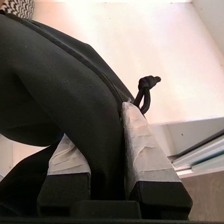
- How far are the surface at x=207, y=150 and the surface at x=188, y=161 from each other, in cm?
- ~14.1 cm
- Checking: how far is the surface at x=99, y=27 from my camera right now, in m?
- 0.725 m from the camera.
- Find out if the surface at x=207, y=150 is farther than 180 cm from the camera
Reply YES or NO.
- NO
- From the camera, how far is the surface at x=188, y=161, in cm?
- Close to 96.2 cm.
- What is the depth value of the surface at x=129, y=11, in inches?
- I'd estimate 32.1 in.
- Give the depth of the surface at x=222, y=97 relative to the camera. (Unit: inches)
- Close to 26.3 in.
